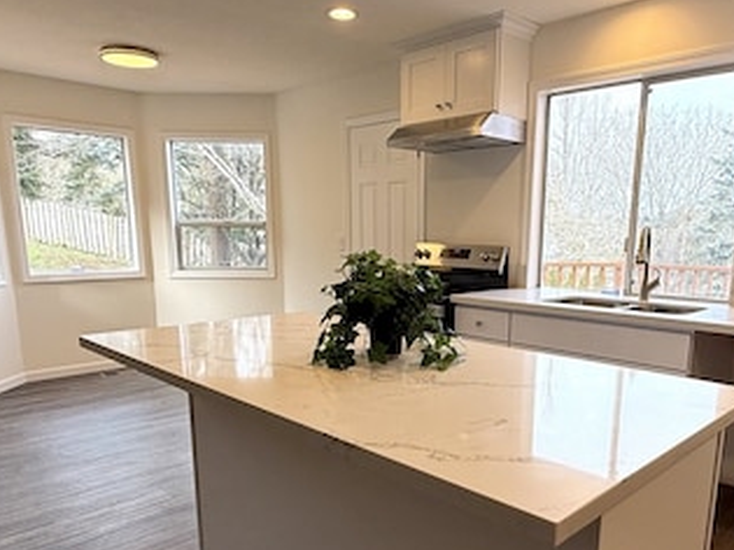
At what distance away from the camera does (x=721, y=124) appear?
3.03 metres

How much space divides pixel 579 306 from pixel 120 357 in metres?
2.10

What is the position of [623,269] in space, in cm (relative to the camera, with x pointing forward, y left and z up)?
(336, -148, 1)

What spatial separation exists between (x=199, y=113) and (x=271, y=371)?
176 inches

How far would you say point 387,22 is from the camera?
3643 mm

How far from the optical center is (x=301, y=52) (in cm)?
430

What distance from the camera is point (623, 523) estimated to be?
0.99m

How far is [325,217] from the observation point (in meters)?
5.14

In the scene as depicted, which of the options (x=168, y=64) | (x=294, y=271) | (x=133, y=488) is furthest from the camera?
(x=294, y=271)

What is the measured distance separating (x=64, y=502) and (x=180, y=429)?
989 mm

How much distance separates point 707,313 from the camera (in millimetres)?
2551

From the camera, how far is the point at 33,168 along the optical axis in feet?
17.1

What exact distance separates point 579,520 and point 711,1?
3.00 metres

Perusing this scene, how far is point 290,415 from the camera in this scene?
1.20 meters

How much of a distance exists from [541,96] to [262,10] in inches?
63.7

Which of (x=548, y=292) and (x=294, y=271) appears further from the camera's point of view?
(x=294, y=271)

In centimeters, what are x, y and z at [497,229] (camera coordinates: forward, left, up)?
(387, -85, 26)

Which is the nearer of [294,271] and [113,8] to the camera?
[113,8]

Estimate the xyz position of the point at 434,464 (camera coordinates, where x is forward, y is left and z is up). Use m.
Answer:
(0.91, -0.11, -0.30)

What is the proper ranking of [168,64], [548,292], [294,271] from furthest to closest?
1. [294,271]
2. [168,64]
3. [548,292]

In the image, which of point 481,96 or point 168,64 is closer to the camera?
point 481,96

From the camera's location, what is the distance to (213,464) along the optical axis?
2.01 metres

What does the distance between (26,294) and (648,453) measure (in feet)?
17.3
